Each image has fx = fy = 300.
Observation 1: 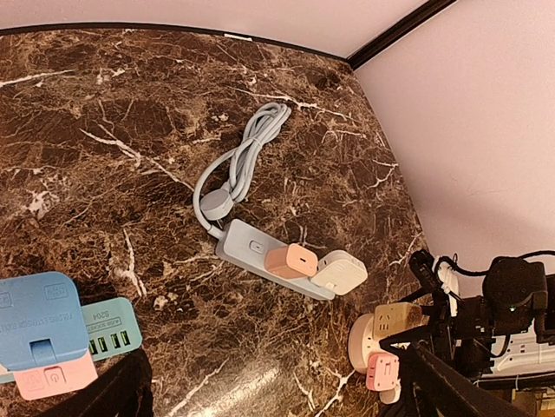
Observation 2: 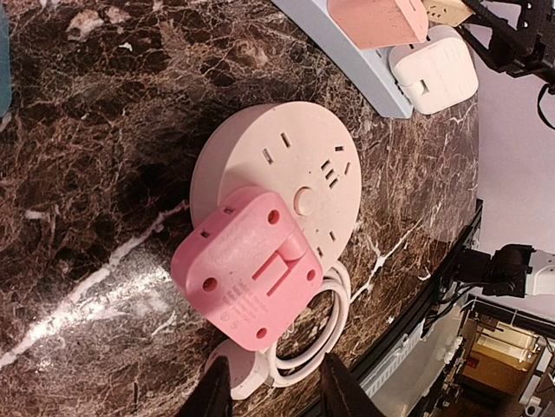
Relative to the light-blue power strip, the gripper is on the left.
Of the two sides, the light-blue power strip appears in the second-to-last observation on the left.
